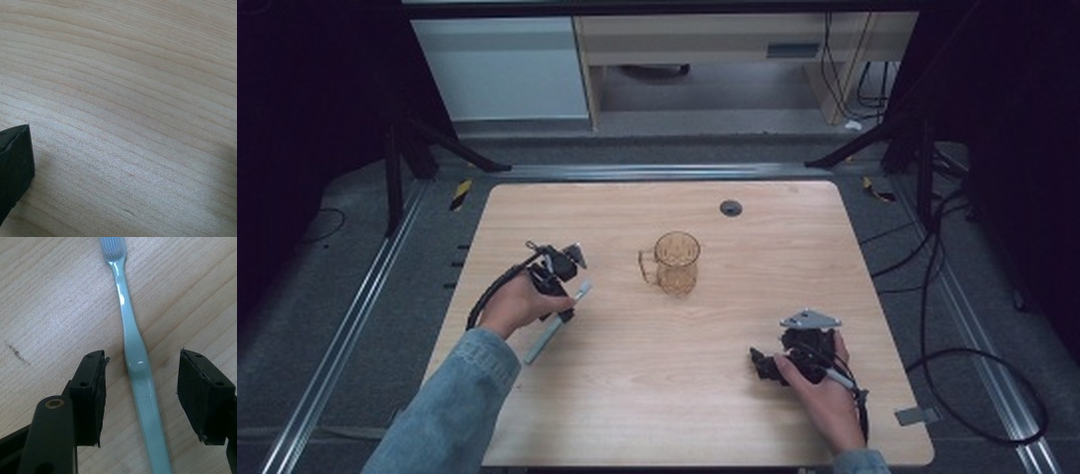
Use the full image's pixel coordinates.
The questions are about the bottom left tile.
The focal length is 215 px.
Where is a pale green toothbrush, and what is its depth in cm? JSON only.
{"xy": [135, 351], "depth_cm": 12.1}
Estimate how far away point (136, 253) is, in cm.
11.4
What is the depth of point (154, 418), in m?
0.129
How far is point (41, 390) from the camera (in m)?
0.133
